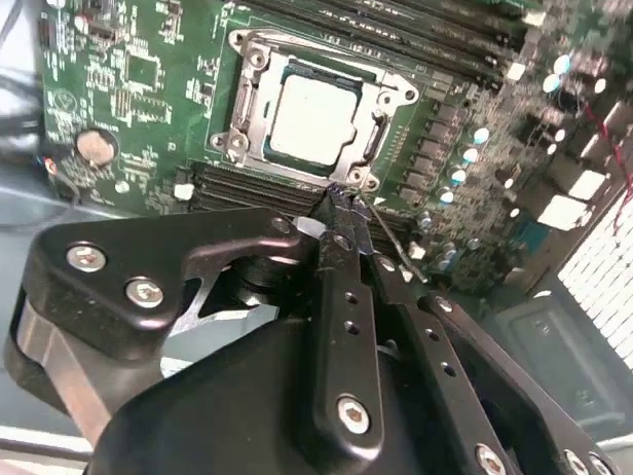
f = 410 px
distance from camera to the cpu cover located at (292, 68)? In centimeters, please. 20.7
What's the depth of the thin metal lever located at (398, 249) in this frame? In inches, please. 10.3
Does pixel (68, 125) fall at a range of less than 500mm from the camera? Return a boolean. True
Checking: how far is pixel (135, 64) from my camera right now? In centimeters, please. 20.8
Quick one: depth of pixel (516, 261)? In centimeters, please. 26.3
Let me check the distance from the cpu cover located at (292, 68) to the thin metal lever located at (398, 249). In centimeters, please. 12.6
